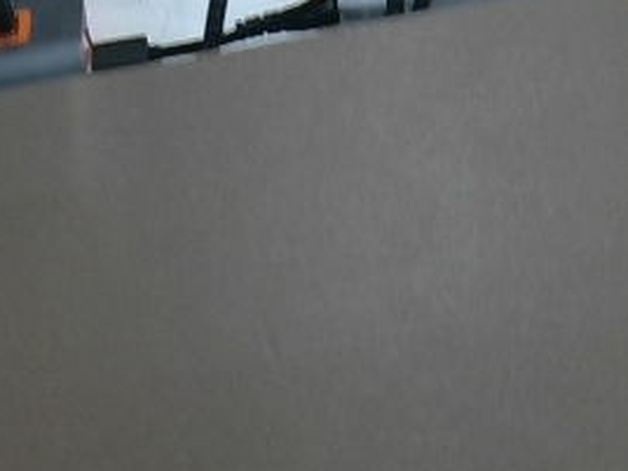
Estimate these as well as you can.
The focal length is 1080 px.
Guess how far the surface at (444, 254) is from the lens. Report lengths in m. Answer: 0.235 metres
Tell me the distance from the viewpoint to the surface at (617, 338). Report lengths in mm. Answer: 226 millimetres
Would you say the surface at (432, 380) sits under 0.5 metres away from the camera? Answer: Yes
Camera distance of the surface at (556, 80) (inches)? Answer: 10.0 inches
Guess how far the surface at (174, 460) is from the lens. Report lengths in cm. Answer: 21.7 centimetres
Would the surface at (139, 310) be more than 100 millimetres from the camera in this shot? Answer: Yes
